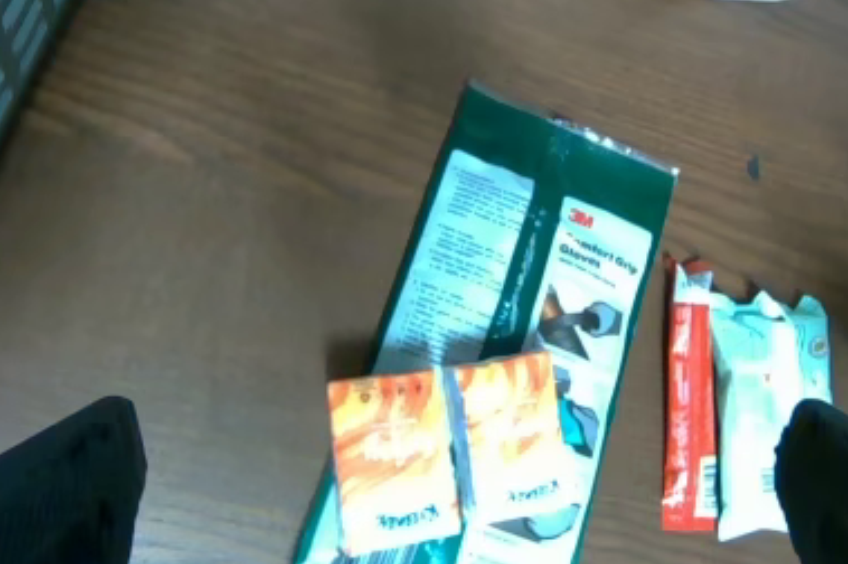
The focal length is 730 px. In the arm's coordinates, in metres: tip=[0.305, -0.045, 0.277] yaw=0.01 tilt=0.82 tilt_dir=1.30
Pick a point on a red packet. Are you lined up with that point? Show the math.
Red packet: pixel (690, 457)
Going straight down, the gripper lands at: (286, 427)
Offset right in the picture ≈ 0.218 m
Offset up in the picture ≈ -0.016 m
Picture right, in the arm's axes = (cos(yaw), sin(yaw)) = (cos(0.01), sin(0.01)) = (1.000, 0.010)
Picture up, in the arm's axes = (-sin(yaw), cos(yaw)) = (-0.010, 1.000)
Move = offset right × picture right + offset up × picture up = 0.218 × (1.000, 0.010) + (-0.016) × (-0.010, 1.000) = (0.218, -0.014) m
Target = tip + move = (0.305, -0.045) + (0.218, -0.014) = (0.523, -0.059) m
Distance to move = √(0.218² + (-0.014)²) = 0.218 m
Lined up (within 0.02 m)? 0.218 ≥ 0.02, so no
